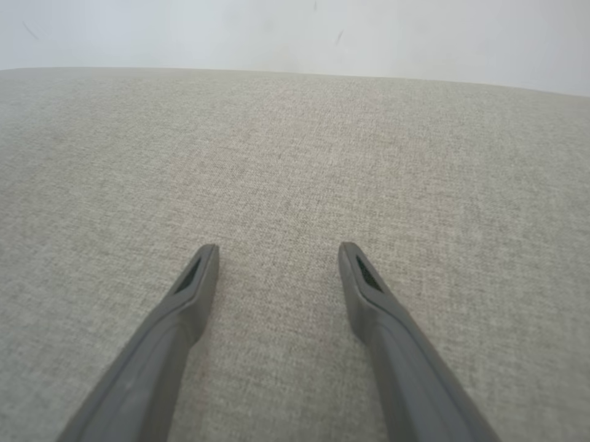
How far back from the lens is pixel 78,377 (mm)?
80
I'm trying to figure out if pixel 565,307 or pixel 77,145 is closer to the camera. Which?
pixel 565,307
how far away is pixel 326,131 from pixel 565,307
In mm, please.
131
i need the depth for pixel 82,158
In mm, please.
160
am i right that pixel 235,251 is further from camera than pixel 436,74
nope
Give me the range from the camera to pixel 326,131. In mm, please.
174
Between pixel 82,158 and pixel 436,74, how far is it (mm)?
415
